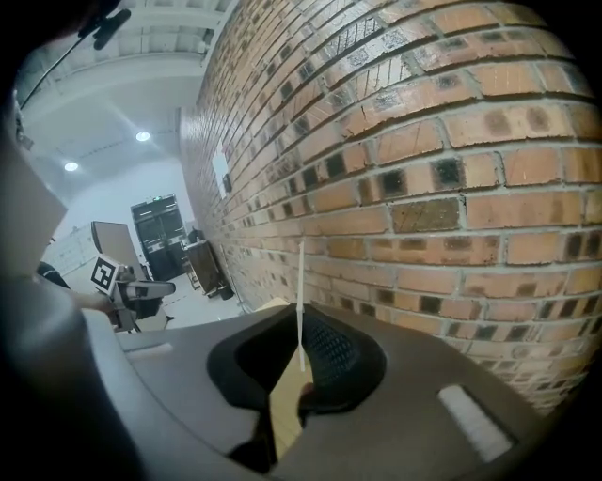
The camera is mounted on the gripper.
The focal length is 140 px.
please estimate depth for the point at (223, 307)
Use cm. 205.7
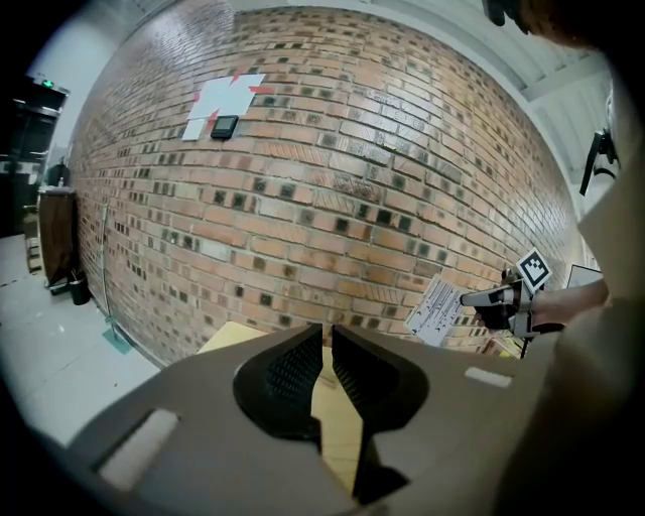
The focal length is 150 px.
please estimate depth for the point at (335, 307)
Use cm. 49.6
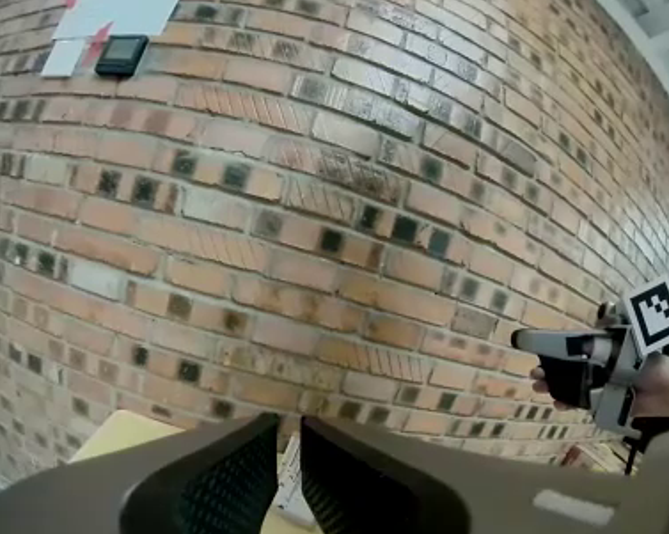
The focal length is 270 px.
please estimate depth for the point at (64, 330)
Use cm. 35.6
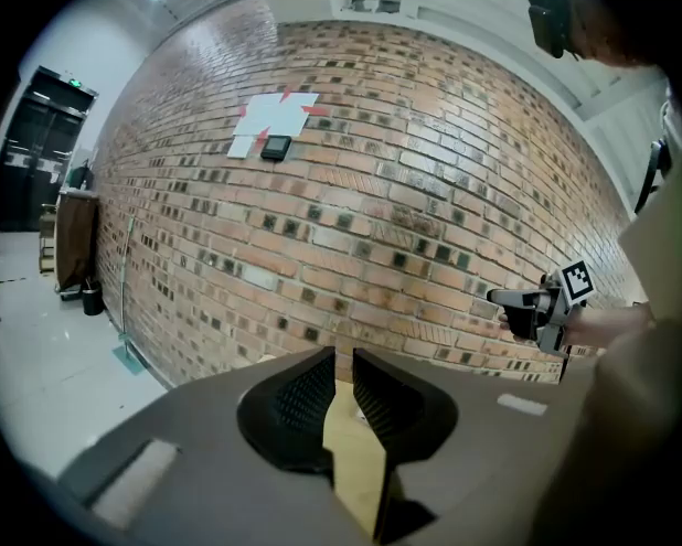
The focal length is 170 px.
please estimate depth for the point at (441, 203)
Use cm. 42.9
